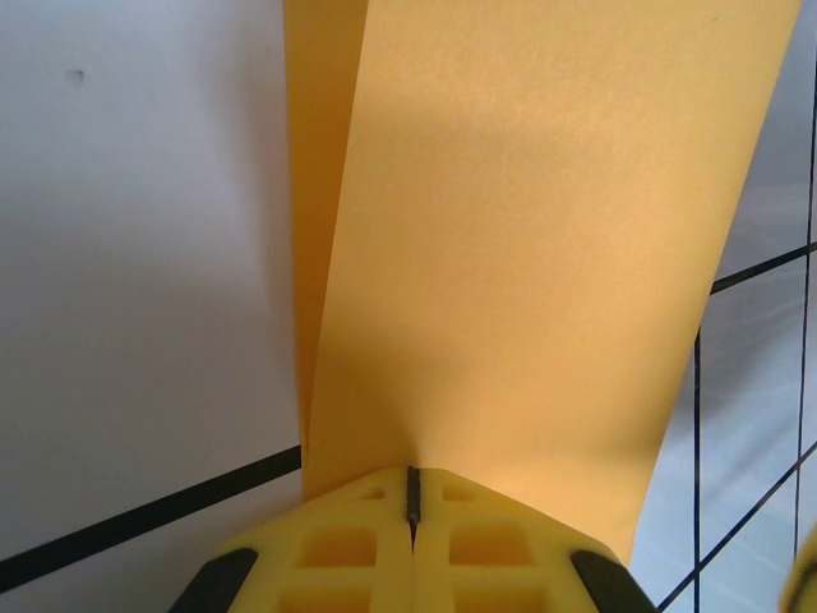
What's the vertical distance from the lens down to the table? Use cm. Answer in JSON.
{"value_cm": 7.4}
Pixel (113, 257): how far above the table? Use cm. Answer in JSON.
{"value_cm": 0.0}
